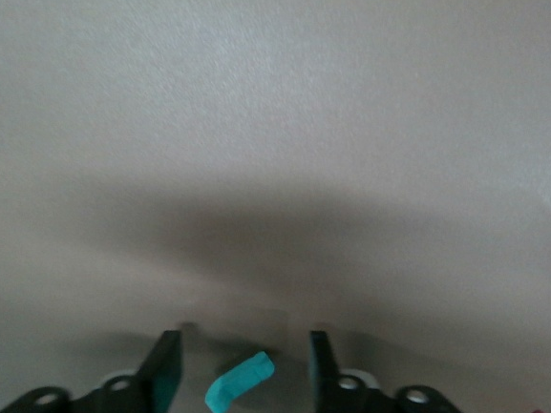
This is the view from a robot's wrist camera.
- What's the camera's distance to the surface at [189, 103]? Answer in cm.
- 15.2 centimetres
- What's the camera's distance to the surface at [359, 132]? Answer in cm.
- 15.8 centimetres
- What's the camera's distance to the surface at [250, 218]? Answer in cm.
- 16.2 centimetres
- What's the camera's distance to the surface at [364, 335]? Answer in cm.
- 17.3 centimetres
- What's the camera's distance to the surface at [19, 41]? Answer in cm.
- 14.5 centimetres
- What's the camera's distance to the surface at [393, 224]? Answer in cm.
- 16.6 centimetres
